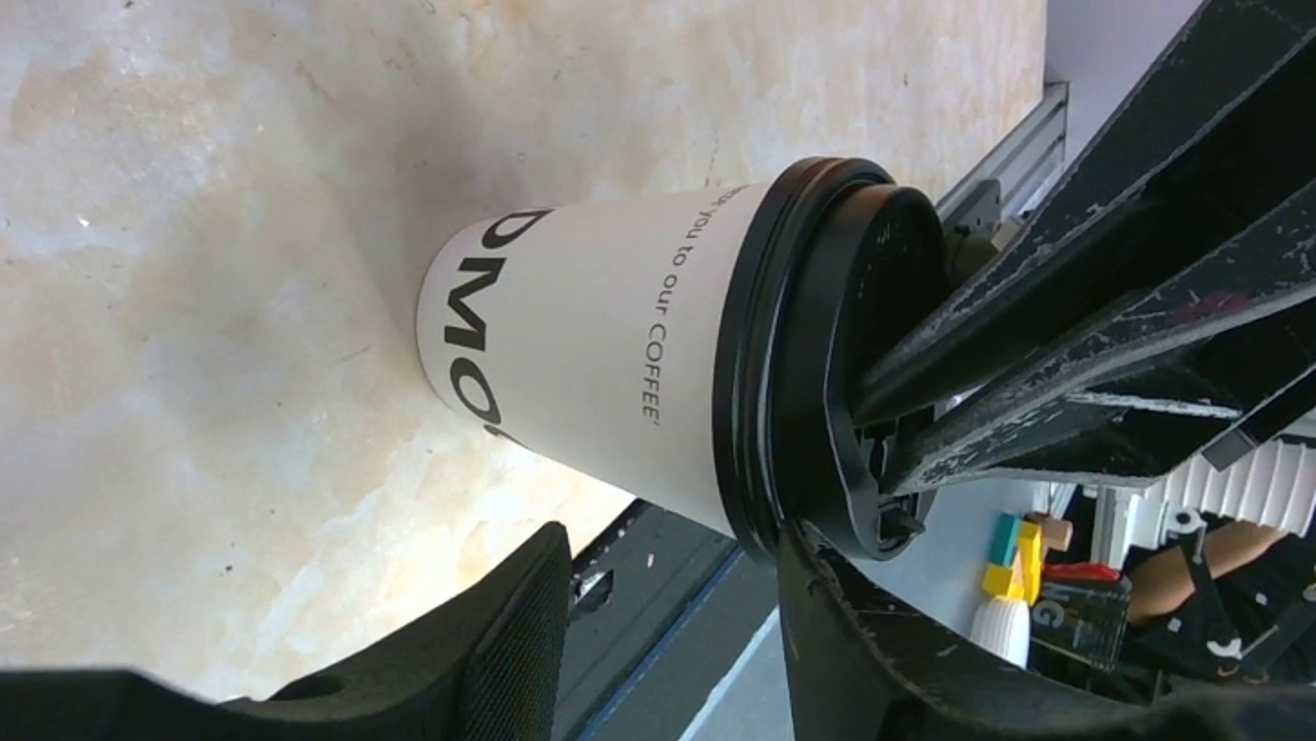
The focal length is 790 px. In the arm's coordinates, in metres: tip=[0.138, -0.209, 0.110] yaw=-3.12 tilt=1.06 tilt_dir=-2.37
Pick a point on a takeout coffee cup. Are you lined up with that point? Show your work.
Takeout coffee cup: pixel (652, 331)
Going straight down, the gripper lands at: (373, 454)
Error right in the image: about 0.009 m
Error up in the image: about 0.038 m
Image right, in the arm's axes = (cos(yaw), sin(yaw)) = (cos(-3.12), sin(-3.12)) = (-1.000, -0.022)
Image up, in the arm's axes = (-sin(yaw), cos(yaw)) = (0.022, -1.000)
Move = error right * image right + error up * image up = 0.009 * (-1.000, -0.022) + 0.038 * (0.022, -1.000) = (-0.008, -0.038) m
Target = tip + move = (0.138, -0.209) + (-0.008, -0.038) = (0.130, -0.247) m
Length of the move = sqrt((-0.008)^2 + (-0.038)^2) = 0.039 m
Lined up (within 0.02 m)? 0.039 >= 0.02, so no
